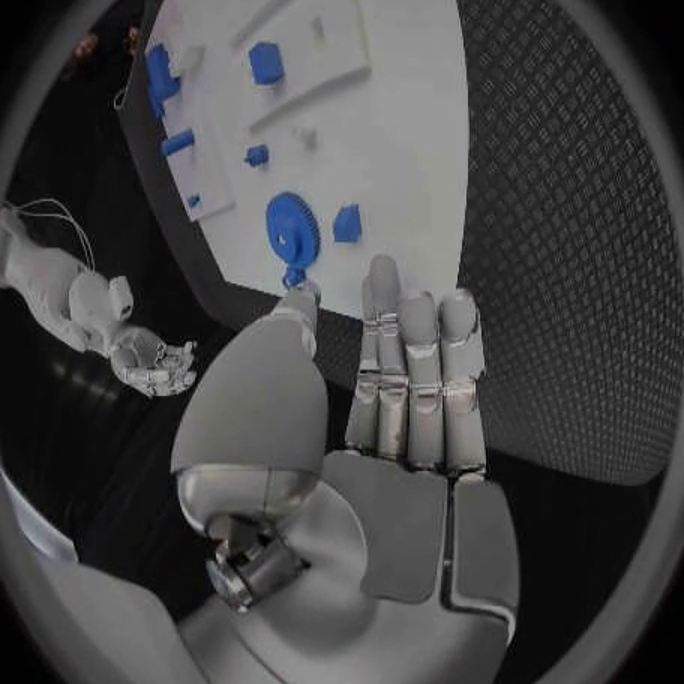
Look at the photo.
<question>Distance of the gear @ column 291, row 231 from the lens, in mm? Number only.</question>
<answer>157</answer>
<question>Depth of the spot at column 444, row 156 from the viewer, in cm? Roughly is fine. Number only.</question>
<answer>9</answer>
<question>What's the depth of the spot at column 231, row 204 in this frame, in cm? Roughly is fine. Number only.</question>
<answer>19</answer>
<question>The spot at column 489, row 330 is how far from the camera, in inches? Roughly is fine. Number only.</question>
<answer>5</answer>
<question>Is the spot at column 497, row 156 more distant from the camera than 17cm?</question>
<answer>No.</answer>
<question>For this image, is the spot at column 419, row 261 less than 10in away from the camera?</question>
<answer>Yes.</answer>
